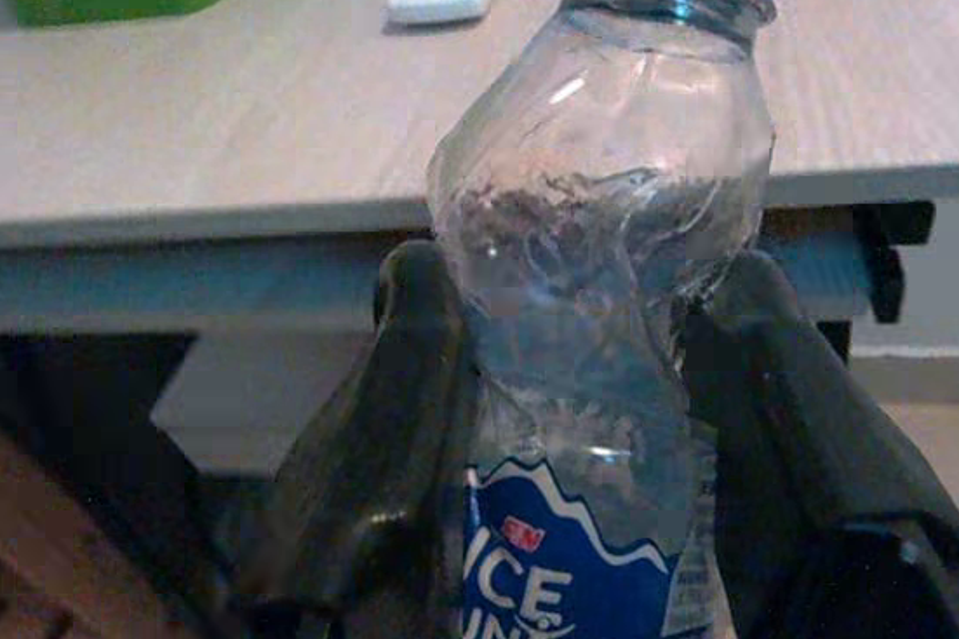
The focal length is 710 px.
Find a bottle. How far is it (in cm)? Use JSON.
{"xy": [597, 183], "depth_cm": 7.8}
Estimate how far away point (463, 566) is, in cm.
8.1
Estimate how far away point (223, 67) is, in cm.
35.2
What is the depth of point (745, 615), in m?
0.07
